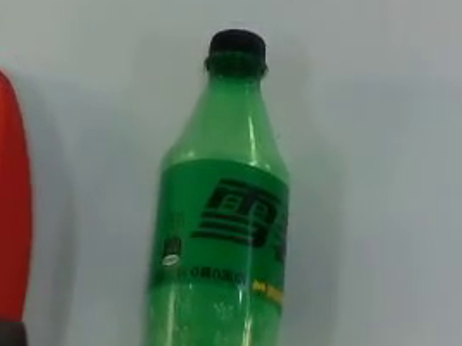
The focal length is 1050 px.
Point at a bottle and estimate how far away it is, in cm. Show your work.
Pixel: (218, 264)
Edges: (153, 256), (283, 264)
Apparent size = sqrt((283 - 153)^2 + (264 - 256)^2) = 130 px
True size ≈ 5.8 cm
Depth = focal length * true size / apparent size = 1050 * 5.8 / 130 = 46.8 cm
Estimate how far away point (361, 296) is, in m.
0.506
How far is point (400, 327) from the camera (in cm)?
49.8
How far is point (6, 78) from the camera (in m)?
0.550
